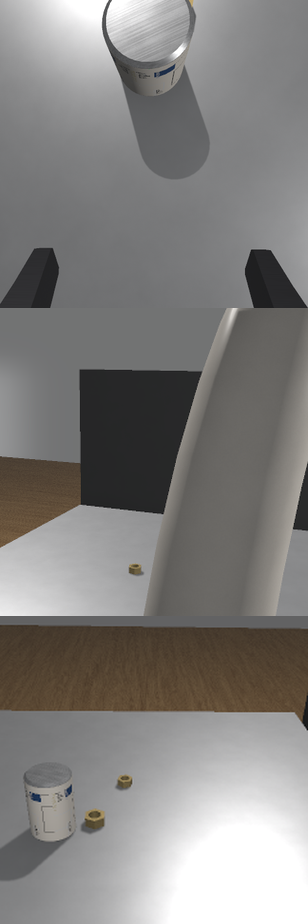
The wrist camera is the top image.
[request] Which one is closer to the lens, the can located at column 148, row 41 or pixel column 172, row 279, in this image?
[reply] The can located at column 148, row 41
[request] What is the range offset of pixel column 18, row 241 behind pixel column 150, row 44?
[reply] About 0.107 meters
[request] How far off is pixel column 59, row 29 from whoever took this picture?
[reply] About 0.346 meters
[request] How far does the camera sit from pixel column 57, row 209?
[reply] About 0.341 meters
